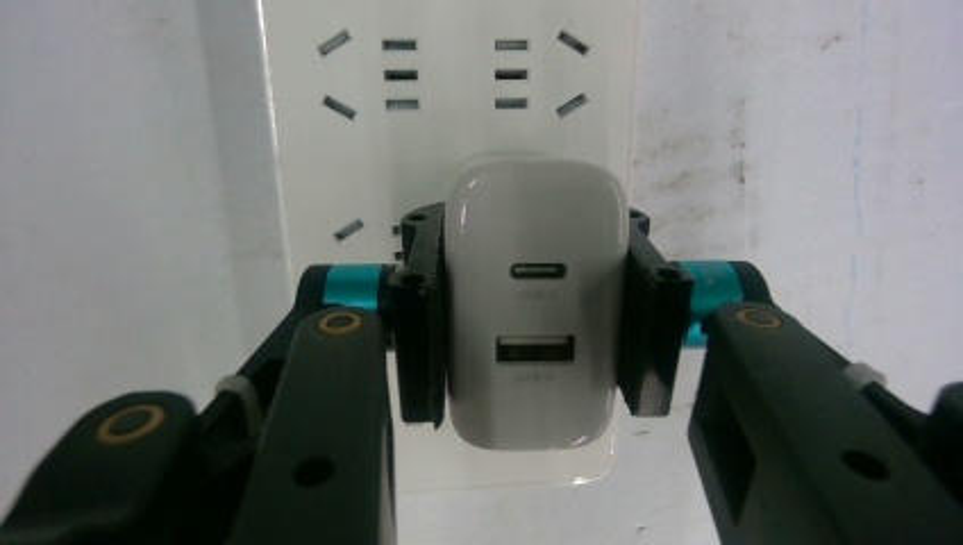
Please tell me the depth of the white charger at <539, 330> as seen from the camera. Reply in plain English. The depth is 8.9cm.
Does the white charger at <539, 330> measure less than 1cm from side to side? no
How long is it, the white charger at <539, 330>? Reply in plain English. Approximately 5.5cm.
